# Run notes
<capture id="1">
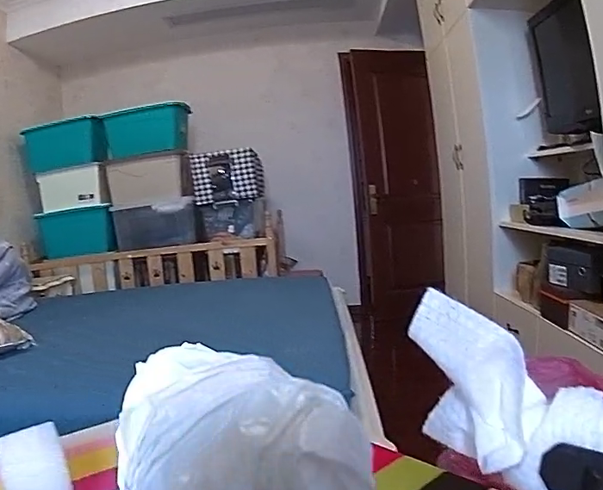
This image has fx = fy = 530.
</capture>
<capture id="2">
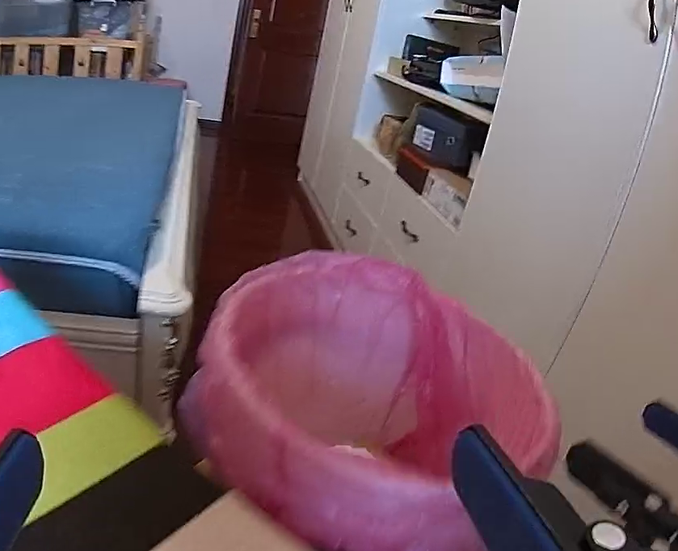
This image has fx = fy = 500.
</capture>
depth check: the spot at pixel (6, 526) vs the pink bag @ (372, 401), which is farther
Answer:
I'd go with the pink bag @ (372, 401).
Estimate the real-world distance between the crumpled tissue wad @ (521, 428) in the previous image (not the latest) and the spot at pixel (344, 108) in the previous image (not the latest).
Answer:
~13.9 feet
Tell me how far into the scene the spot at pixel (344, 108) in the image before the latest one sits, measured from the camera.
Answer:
I'd say 13.9 feet.
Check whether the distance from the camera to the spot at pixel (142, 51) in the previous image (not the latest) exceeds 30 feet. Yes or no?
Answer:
No
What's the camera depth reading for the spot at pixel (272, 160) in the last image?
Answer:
11.4 feet or so.
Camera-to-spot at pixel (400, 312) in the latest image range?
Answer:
Looks like 1.4 feet.
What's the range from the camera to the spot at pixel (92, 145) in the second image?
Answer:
Close to 3.4 feet.
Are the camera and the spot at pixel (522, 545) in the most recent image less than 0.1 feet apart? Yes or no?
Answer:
No
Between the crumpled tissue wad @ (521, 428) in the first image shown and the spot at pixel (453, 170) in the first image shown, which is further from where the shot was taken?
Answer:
The spot at pixel (453, 170) in the first image shown sits farther back.
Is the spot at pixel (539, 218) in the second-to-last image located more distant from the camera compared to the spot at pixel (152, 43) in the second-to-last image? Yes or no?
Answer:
No
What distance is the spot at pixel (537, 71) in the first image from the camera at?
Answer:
The depth is 6.7 feet.
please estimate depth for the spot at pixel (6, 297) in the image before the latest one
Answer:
Approximately 6.6 feet.
